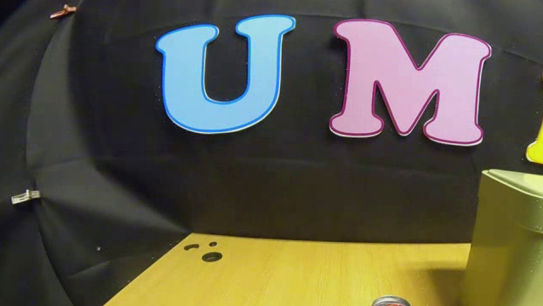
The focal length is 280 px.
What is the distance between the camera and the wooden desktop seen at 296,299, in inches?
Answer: 17.0 in
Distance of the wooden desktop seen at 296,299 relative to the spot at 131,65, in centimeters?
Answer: 76.1 cm
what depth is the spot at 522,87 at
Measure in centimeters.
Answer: 41.6 cm
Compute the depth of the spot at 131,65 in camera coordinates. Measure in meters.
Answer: 0.645 m
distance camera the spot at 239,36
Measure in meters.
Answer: 0.579 m
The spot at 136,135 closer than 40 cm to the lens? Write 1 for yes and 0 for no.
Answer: 0
